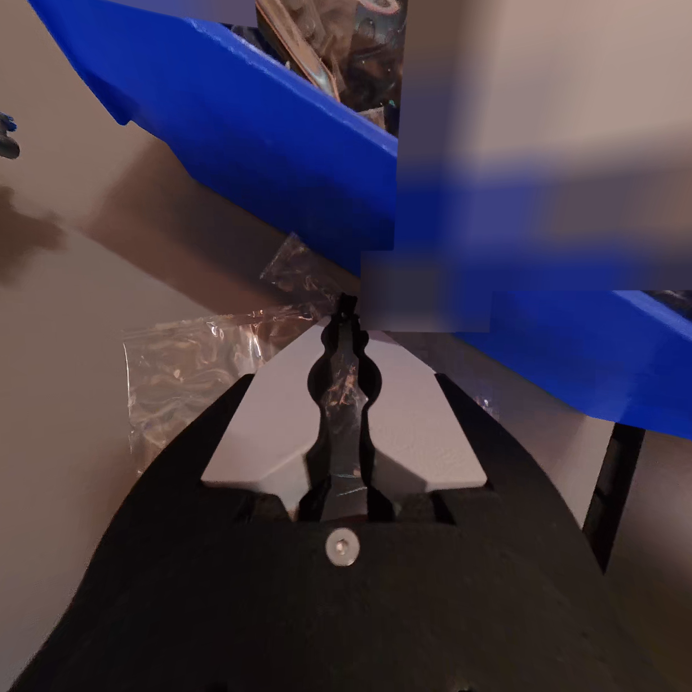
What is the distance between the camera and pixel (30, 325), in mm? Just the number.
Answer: 139
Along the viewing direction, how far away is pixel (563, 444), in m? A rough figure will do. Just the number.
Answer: 0.17
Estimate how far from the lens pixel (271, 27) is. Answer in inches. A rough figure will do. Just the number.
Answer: 3
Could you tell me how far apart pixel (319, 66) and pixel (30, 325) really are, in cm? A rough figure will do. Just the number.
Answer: 17
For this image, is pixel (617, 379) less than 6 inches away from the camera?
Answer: yep
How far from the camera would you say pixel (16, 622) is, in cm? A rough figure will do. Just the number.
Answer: 12
